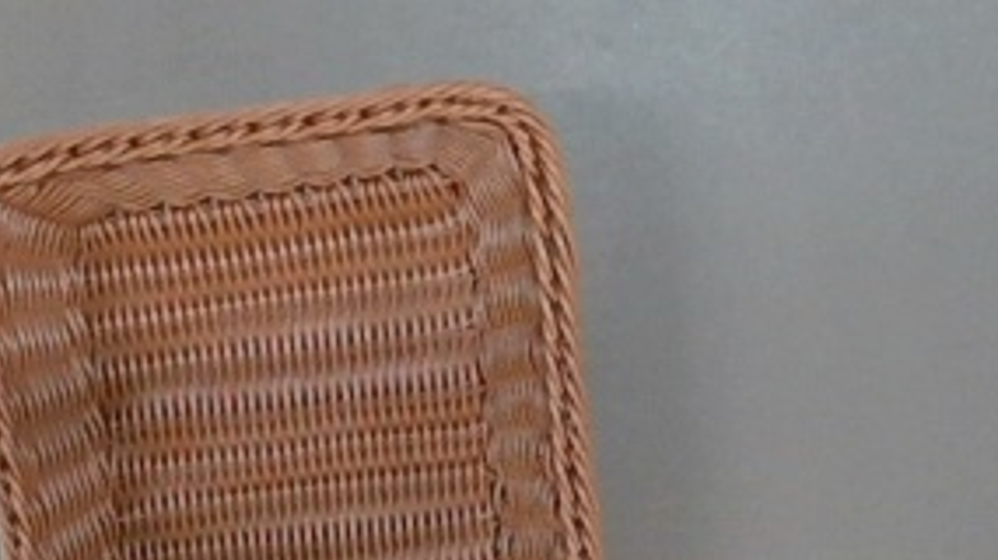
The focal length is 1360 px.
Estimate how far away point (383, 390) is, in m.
0.60
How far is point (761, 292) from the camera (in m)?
0.59
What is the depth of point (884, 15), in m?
0.57
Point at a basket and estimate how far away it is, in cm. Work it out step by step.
Position in the image: (271, 337)
Edges: (4, 553), (591, 475)
Span in the image = sqrt((591 - 4)**2 + (553 - 475)**2) = 592 px
Physical span ~ 24.2 cm
Depth = focal length * physical span / span in the image = 1360 * 24.2 / 592 = 55.6 cm
